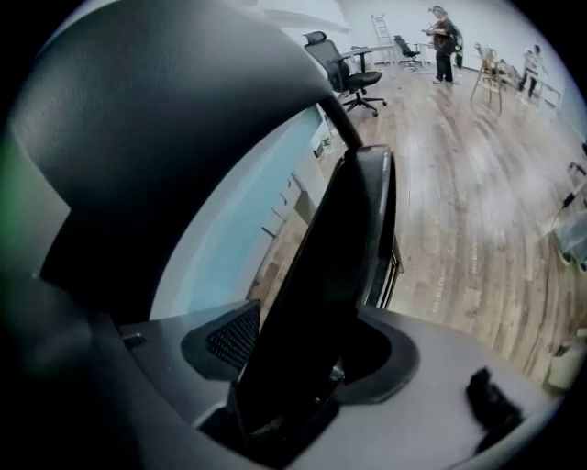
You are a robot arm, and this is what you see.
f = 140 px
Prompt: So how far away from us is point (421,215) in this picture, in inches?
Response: 27.3in.

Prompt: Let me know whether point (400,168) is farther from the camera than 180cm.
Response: no

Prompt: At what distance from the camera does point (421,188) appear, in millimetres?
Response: About 750mm from the camera.

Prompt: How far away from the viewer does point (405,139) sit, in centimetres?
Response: Looks like 95.5cm.

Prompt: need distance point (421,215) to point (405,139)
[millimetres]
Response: roughly 851mm

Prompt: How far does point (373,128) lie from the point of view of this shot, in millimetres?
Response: 1174mm from the camera.

